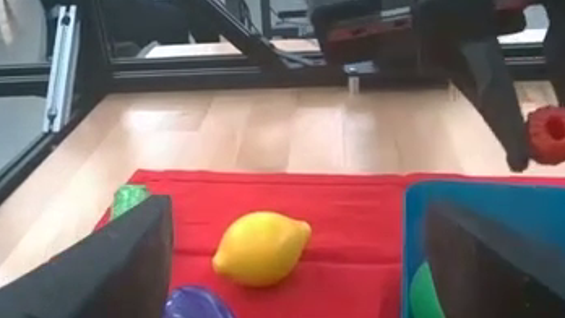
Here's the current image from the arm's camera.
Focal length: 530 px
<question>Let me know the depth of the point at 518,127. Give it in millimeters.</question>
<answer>Maybe 226 millimeters.</answer>
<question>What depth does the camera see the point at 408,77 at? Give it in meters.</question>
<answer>0.583 meters.</answer>
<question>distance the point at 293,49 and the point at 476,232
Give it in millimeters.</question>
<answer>I'd say 635 millimeters.</answer>
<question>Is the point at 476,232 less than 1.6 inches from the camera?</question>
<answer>nope</answer>
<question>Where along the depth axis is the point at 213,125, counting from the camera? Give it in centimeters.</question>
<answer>52.3 centimeters.</answer>
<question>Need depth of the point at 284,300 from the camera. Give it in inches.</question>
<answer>Close to 12.2 inches.</answer>
